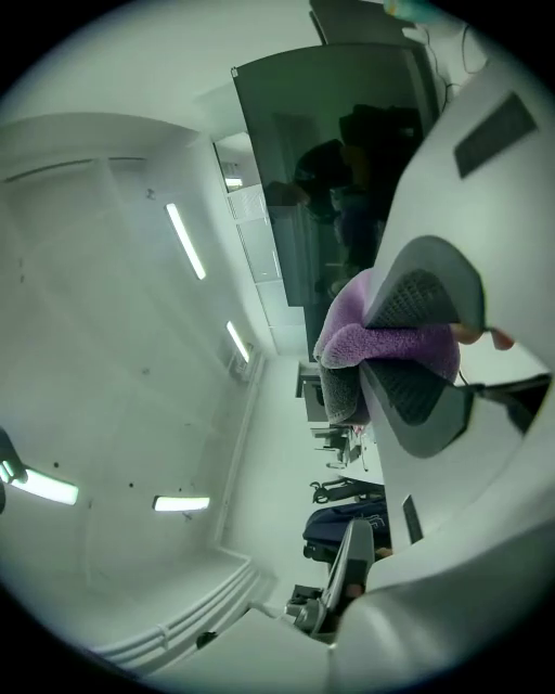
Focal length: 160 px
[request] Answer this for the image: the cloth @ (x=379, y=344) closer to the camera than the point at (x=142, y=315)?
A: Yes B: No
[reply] A
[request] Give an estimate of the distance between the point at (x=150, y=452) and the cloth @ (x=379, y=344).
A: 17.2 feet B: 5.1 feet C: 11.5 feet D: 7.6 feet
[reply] C
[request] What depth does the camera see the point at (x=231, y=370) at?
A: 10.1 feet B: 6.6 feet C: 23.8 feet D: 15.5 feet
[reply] D
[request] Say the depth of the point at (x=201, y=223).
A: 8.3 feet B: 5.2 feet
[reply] A
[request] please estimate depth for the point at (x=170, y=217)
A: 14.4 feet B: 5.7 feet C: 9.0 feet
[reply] B
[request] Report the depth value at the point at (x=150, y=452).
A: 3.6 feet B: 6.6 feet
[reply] B
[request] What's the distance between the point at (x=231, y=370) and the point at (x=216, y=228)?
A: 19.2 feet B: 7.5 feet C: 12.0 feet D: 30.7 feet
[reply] C
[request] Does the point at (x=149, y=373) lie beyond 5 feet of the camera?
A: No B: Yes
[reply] B
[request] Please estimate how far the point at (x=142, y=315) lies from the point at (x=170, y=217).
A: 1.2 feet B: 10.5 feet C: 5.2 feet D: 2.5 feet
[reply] C
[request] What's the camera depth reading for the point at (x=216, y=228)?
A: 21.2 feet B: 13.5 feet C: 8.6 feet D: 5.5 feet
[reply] C
